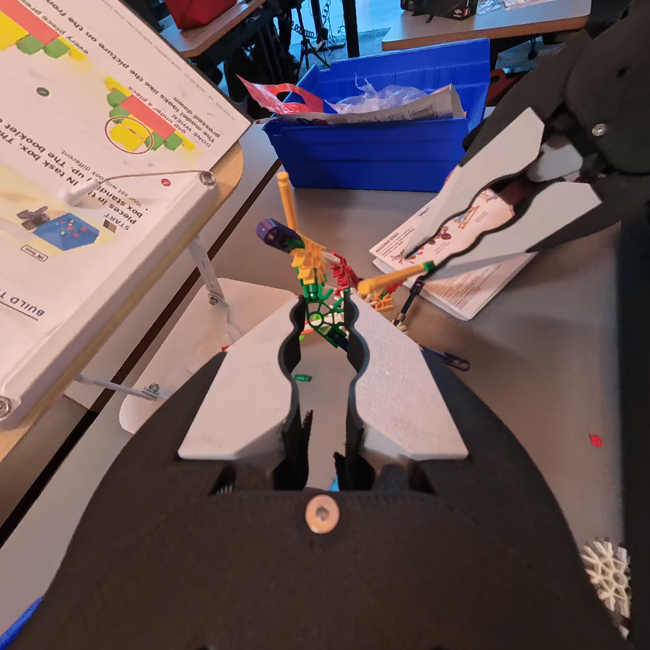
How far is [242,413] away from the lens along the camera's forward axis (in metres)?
0.072

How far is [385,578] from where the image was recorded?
4.2 centimetres

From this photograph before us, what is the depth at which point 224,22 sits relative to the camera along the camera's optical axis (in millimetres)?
1696

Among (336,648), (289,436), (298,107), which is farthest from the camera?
(298,107)

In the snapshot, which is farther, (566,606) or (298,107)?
(298,107)

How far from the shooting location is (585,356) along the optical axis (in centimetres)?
25.4

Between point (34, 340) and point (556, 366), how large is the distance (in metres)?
0.402

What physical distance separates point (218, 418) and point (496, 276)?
0.318 m

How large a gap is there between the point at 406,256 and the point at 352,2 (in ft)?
4.827

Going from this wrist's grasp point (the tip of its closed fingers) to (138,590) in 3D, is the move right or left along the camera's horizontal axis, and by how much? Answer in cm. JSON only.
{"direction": "left", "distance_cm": 2.8}

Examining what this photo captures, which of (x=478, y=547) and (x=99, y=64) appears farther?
(x=99, y=64)

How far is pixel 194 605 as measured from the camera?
0.040 m

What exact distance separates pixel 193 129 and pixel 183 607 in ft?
0.975

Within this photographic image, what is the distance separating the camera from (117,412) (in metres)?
0.335

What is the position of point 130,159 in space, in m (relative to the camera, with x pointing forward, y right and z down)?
(0.207, -0.148, -0.125)

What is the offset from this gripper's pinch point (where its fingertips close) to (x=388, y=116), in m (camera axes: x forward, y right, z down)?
(0.169, 0.074, -0.230)

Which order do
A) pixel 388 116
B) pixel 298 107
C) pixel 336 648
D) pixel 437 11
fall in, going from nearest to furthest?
pixel 336 648 < pixel 388 116 < pixel 298 107 < pixel 437 11

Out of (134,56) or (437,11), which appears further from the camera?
(437,11)

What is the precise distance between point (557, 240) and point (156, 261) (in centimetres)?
26.3

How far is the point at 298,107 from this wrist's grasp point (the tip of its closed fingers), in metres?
0.441

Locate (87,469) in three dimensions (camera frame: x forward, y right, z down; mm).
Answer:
(306, -266, 163)

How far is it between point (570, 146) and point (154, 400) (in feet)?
1.356

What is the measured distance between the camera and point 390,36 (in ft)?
4.095

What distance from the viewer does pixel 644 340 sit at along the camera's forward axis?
231mm

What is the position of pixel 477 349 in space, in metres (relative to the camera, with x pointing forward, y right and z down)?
(0.279, 0.156, 0.025)

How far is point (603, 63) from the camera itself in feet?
0.435

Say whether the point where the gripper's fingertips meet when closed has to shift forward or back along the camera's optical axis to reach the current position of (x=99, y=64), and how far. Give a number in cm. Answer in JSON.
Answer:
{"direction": "forward", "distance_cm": 5.3}
